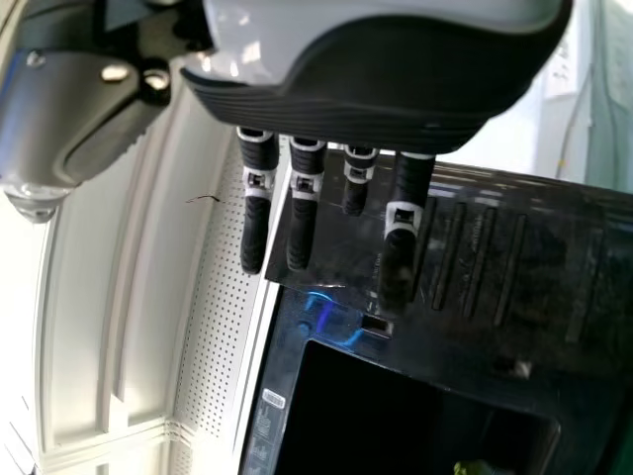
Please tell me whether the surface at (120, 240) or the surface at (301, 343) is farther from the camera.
surface at (120, 240)
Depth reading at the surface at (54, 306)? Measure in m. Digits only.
0.664
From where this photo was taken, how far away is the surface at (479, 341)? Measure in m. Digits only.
0.183
